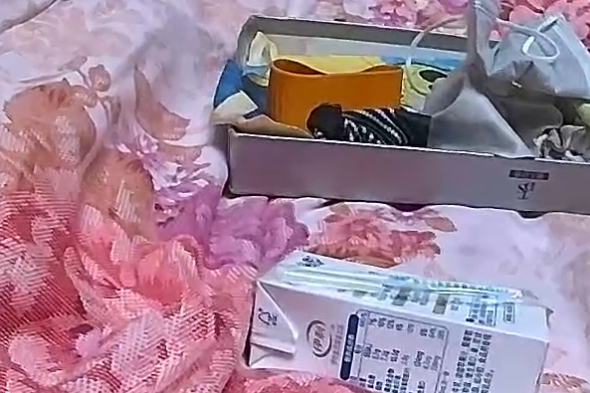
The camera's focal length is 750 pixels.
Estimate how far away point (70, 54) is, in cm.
36.0
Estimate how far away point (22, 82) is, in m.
0.314
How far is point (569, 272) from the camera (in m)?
0.379
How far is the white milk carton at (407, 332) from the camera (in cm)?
28.2
